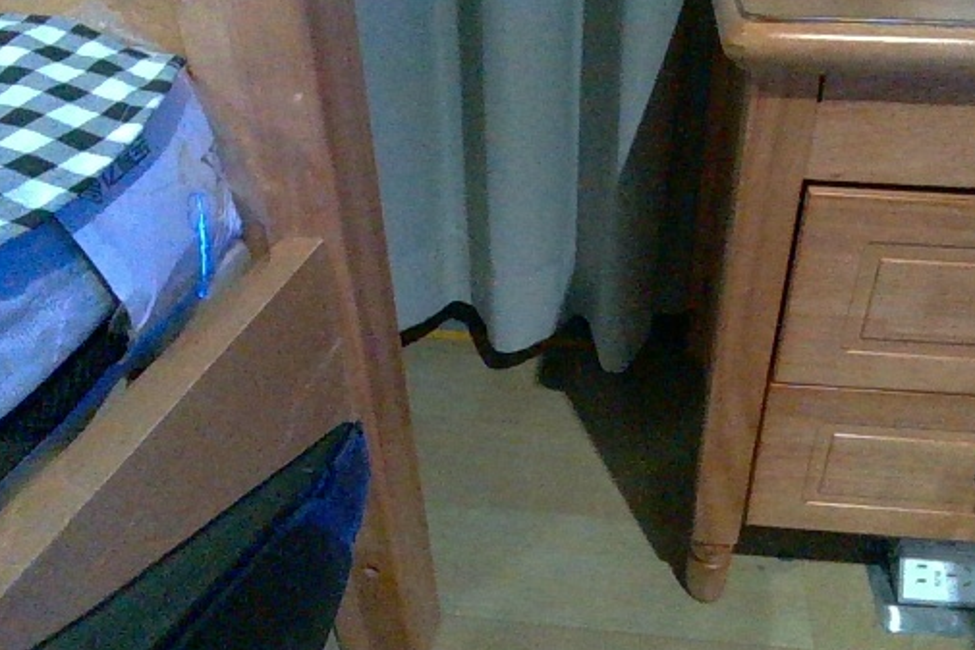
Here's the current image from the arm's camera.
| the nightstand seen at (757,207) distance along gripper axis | 33.1 centimeters |
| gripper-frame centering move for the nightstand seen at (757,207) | right: 8.1 centimeters, then down: 10.7 centimeters |
